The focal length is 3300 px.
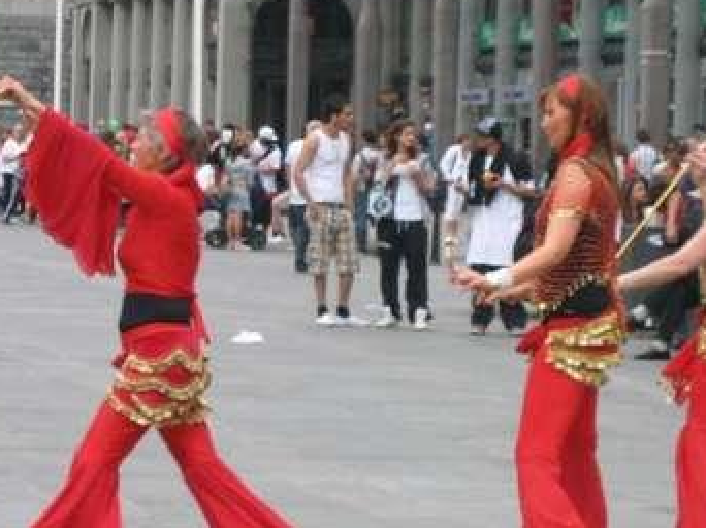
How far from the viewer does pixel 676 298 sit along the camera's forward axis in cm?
2399

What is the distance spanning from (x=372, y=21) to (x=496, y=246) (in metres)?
39.7

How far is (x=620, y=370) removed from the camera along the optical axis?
74.3ft

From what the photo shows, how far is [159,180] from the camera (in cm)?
1055

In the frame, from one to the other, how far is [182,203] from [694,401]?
8.17 feet

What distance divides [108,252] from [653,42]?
43044 mm

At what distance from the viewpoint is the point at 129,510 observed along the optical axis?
43.4 feet

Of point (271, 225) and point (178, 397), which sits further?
point (271, 225)

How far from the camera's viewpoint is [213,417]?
1764cm

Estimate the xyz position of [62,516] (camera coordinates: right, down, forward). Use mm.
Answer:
(-912, 796, 10369)

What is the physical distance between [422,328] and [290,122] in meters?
40.3

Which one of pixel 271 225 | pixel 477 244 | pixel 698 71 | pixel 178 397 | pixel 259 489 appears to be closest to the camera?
pixel 178 397

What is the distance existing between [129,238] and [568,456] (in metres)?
1.80

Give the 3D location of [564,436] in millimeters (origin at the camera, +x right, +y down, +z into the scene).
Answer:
(719, 586, 11201)

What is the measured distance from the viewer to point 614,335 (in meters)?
11.4

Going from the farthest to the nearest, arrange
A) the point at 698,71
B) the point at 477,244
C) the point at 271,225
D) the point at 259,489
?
the point at 698,71 > the point at 271,225 > the point at 477,244 > the point at 259,489

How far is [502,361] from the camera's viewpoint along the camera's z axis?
909 inches

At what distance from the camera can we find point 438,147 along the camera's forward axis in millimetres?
63499

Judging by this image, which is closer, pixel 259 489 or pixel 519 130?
pixel 259 489

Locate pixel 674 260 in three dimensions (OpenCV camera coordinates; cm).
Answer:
(115, -1, 1182)

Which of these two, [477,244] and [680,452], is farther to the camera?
[477,244]

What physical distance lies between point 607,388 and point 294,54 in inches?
1745

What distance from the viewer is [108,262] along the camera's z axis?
1053cm
